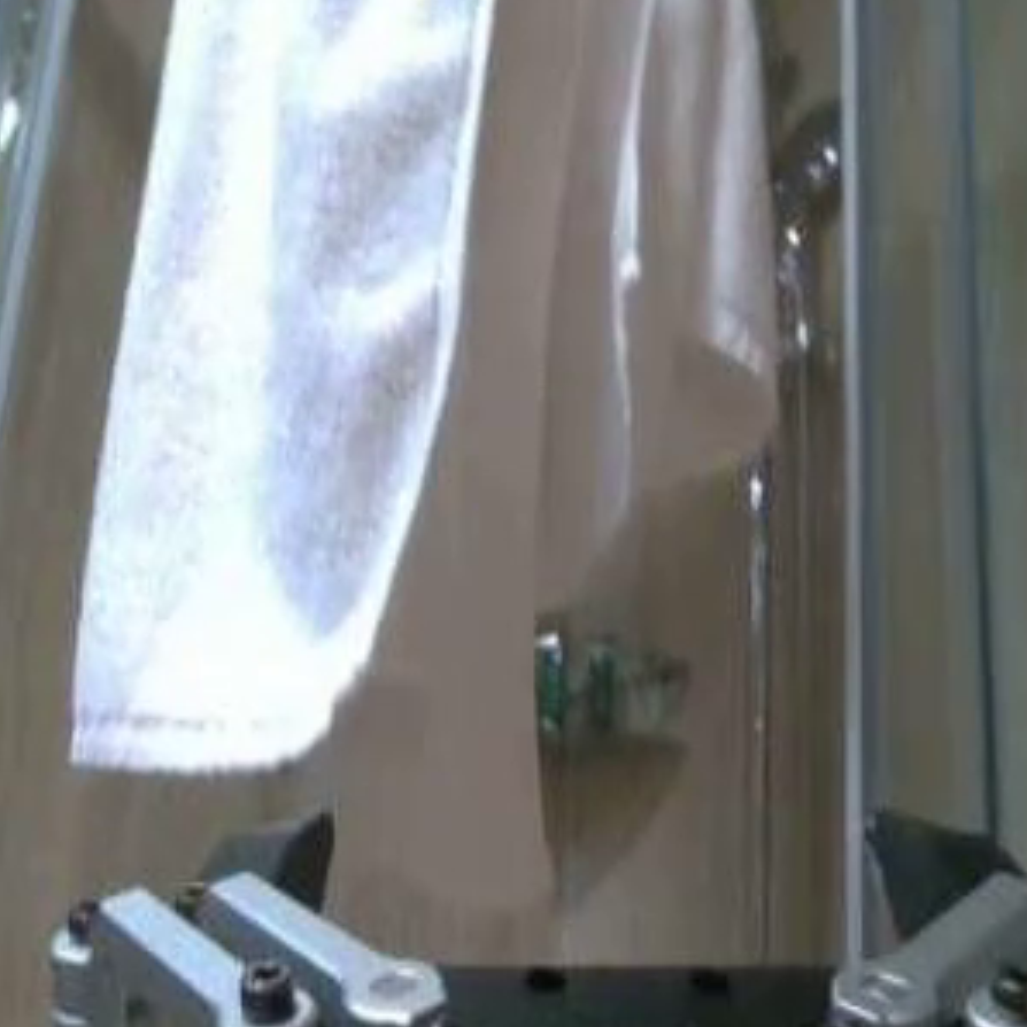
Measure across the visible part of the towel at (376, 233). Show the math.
Real size ≈ 28.8 cm
Edges: (146, 197), (769, 296)
Size in pixels = √((769 - 146)² + (296 - 197)²) = 631 px
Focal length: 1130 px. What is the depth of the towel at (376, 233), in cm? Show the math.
Depth = focal length × real size / size in pixels = 1130 × 28.8 / 631 = 51.6 cm
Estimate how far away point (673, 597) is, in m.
1.369
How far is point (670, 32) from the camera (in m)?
0.566
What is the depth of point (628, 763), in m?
1.393
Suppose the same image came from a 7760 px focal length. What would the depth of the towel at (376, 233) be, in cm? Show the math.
Depth = focal length × real size / size in pixels = 7760 × 28.8 / 631 = 354.2 cm
